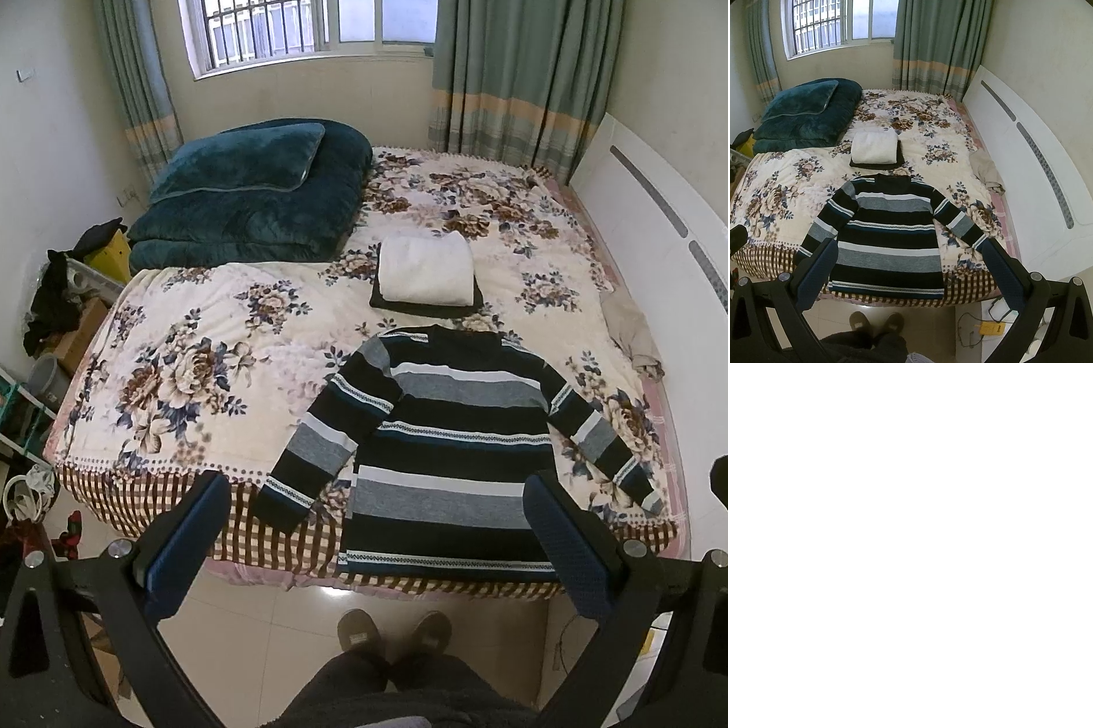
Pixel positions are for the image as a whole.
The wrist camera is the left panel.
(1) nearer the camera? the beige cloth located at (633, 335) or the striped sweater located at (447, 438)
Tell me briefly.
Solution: The striped sweater, I think.
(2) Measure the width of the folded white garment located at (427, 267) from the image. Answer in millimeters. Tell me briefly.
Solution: Something like 243 millimetres.
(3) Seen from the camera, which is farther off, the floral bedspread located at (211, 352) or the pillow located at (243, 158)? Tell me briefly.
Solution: Farther: the pillow
